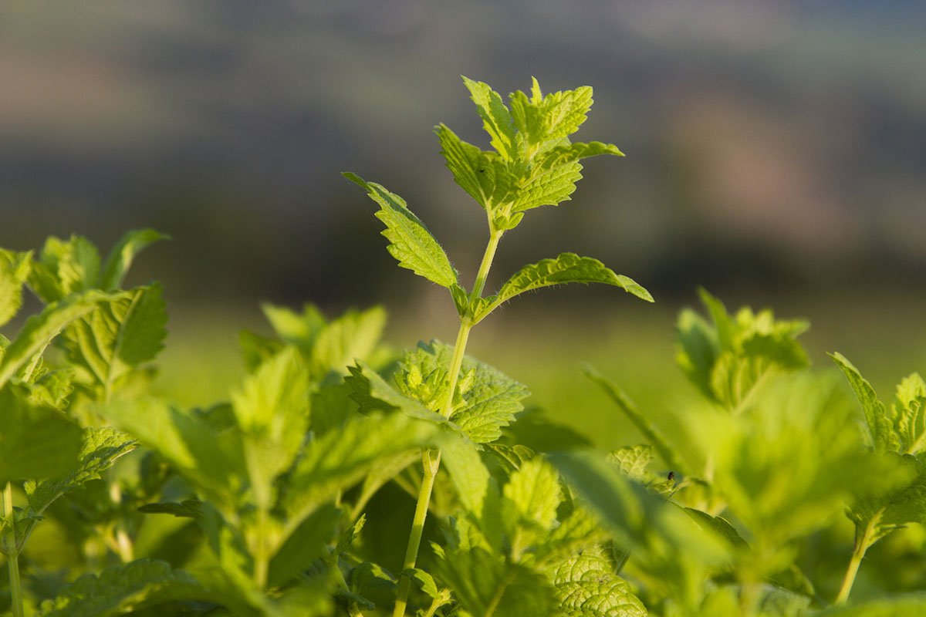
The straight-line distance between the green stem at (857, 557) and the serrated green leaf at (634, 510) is 13.3 centimeters.
